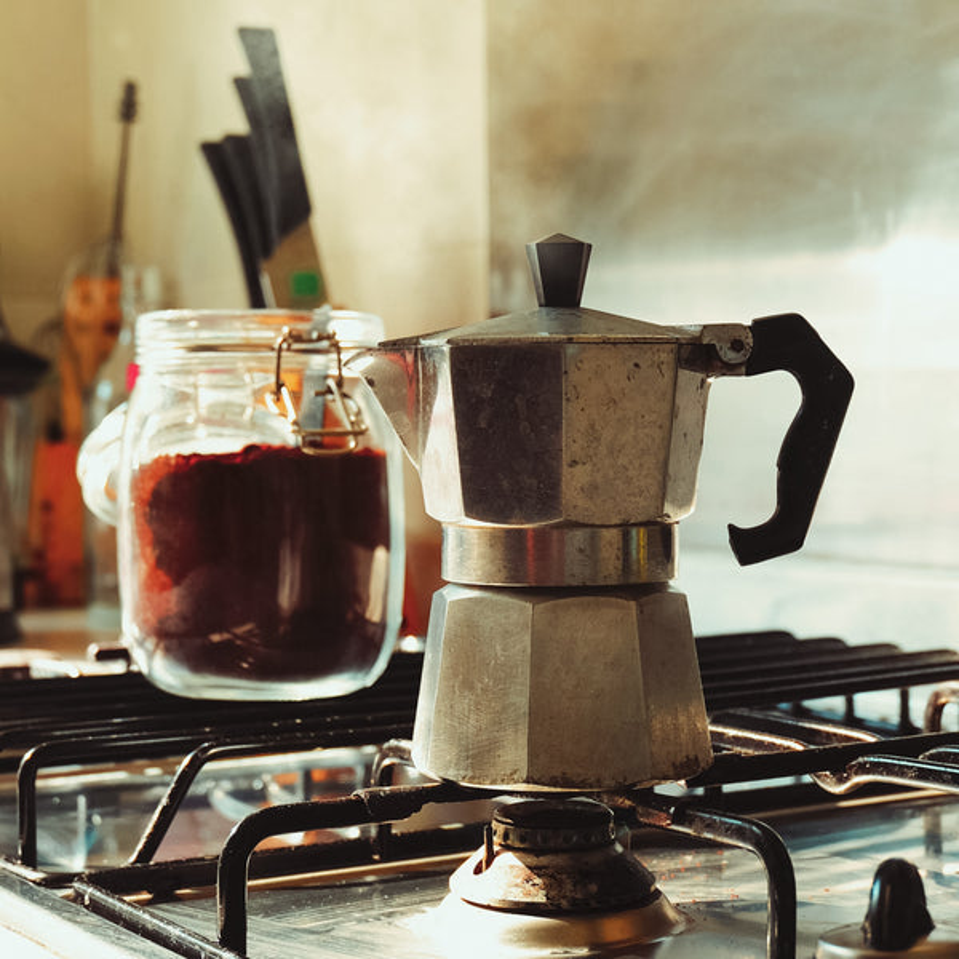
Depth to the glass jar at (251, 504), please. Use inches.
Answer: 36
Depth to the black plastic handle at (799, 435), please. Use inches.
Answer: 27
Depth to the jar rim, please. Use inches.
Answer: 36
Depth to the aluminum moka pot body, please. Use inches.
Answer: 26
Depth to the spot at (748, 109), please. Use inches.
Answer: 41
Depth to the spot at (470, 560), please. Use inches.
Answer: 27
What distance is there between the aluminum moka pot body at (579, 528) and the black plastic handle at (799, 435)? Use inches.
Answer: 3
